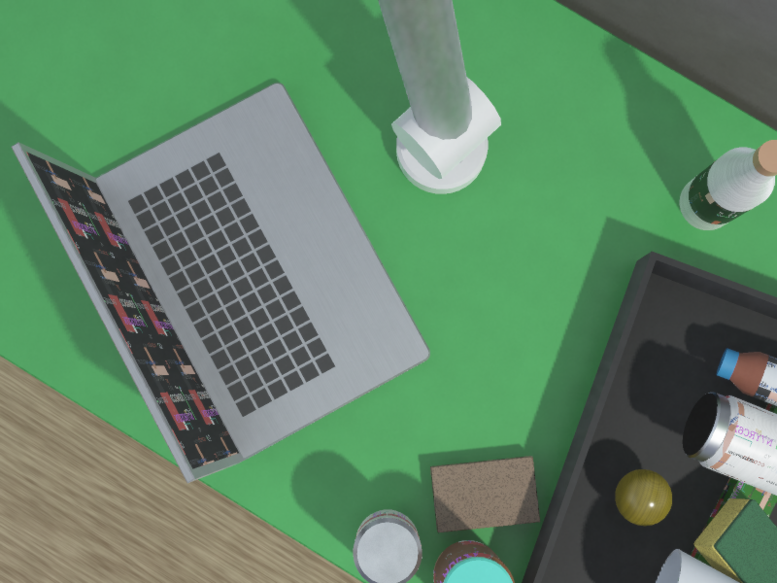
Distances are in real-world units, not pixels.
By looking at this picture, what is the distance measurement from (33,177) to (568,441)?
607mm

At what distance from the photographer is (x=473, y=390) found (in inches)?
50.91

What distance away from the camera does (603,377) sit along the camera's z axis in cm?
123.9

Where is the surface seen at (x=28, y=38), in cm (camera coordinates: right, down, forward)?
(-39.6, -27.9, 133.4)

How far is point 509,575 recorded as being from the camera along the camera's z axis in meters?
1.128

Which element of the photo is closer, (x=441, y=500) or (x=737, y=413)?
(x=737, y=413)

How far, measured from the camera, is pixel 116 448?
208.6 cm

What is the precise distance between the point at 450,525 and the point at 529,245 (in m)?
0.310

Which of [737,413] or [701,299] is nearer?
[737,413]

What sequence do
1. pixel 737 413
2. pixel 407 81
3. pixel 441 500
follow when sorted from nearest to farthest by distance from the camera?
pixel 407 81 → pixel 737 413 → pixel 441 500

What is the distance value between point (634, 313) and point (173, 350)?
0.469 metres

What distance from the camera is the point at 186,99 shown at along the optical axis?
1327 mm

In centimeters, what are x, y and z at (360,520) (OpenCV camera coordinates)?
(-2.9, 24.1, 127.8)

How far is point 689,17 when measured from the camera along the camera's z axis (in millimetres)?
1477

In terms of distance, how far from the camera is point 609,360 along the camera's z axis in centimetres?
124.1

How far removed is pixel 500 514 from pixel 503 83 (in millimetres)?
466

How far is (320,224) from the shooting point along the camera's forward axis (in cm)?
130.0

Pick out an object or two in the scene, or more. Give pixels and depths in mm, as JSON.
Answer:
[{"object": "laptop", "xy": [231, 280], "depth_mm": 1292}, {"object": "box", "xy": [485, 494], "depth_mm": 1256}]
